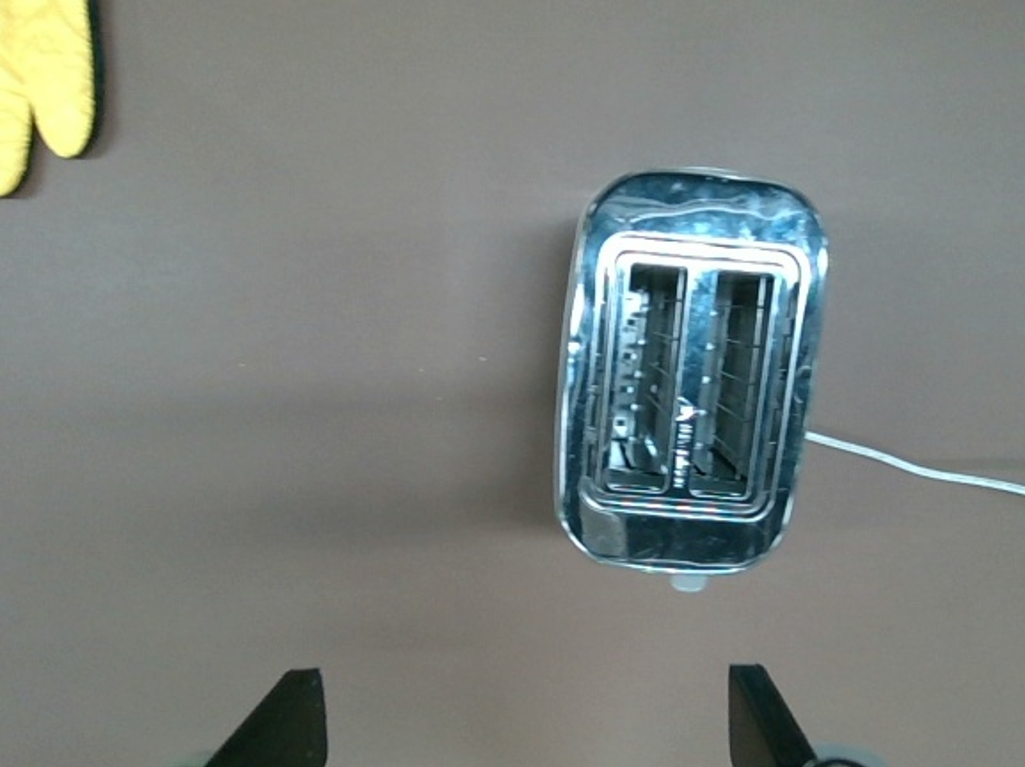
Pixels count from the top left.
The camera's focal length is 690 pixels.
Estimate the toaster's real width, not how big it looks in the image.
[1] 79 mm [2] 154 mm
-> [2] 154 mm
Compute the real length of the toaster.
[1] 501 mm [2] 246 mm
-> [2] 246 mm
